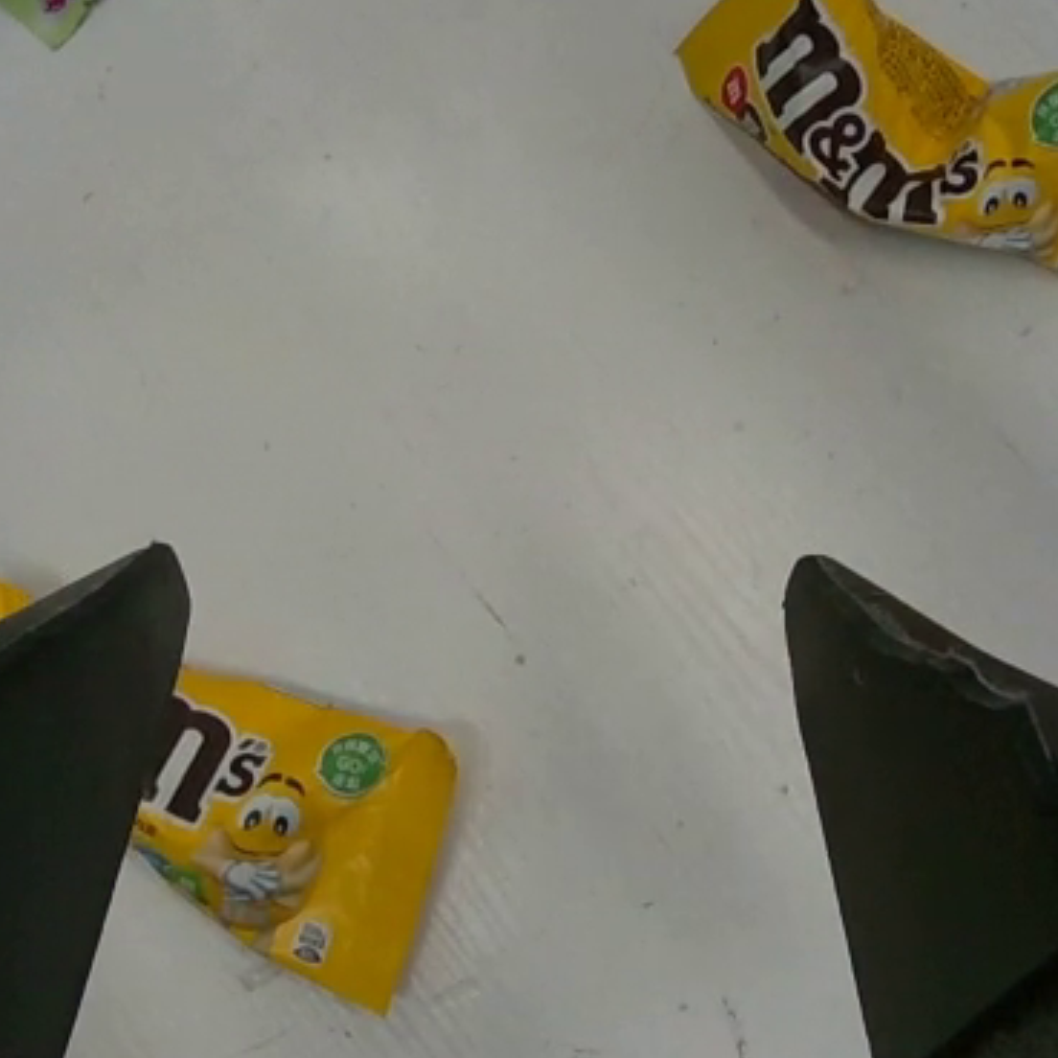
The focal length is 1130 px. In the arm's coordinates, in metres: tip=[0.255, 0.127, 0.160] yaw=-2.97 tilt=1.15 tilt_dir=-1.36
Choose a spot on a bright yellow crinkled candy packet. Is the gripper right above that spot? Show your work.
Bright yellow crinkled candy packet: pixel (895, 130)
Going straight down, the gripper lands at: (544, 666)
Gap right in the picture ≈ 0.091 m
Gap up in the picture ≈ 0.134 m
Picture right, in the arm's axes = (cos(yaw), sin(yaw)) = (cos(-2.97), sin(-2.97)) = (-0.985, -0.171)
Picture up, in the arm's axes = (-sin(yaw), cos(yaw)) = (0.171, -0.985)
Move = gap right · picture right + gap up · picture up = 0.091 · (-0.985, -0.171) + 0.134 · (0.171, -0.985) = (-0.067, -0.148) m
Goal = tip + move = (0.255, 0.127) + (-0.067, -0.148) = (0.188, -0.021) m
Distance to move = √((-0.067)² + (-0.148)²) = 0.162 m
Lined up (within 0.02 m)? 0.162 ≥ 0.02, so no
